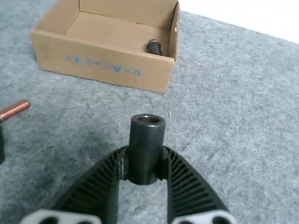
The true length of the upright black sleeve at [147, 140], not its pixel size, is 4 centimetres.
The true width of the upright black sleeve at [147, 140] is 2 centimetres.
